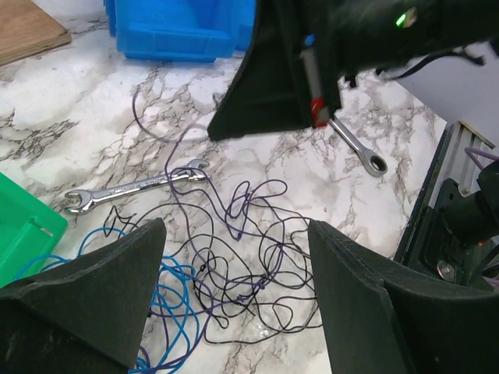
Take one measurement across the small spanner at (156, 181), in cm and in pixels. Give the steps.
Real size ≈ 12.0 cm
Edge pixels: (80, 201), (198, 171)
Apparent size = √((198 - 80)² + (201 - 171)²) = 122 px
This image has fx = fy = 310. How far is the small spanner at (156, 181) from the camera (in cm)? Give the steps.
Depth = focal length × real size / apparent size = 310 × 12.0 / 122 = 30.5 cm
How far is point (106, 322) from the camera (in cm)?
8.7
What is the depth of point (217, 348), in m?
0.262
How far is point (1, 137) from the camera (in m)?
0.286
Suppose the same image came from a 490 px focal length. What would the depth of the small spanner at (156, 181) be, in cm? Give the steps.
Depth = focal length × real size / apparent size = 490 × 12.0 / 122 = 48.2 cm
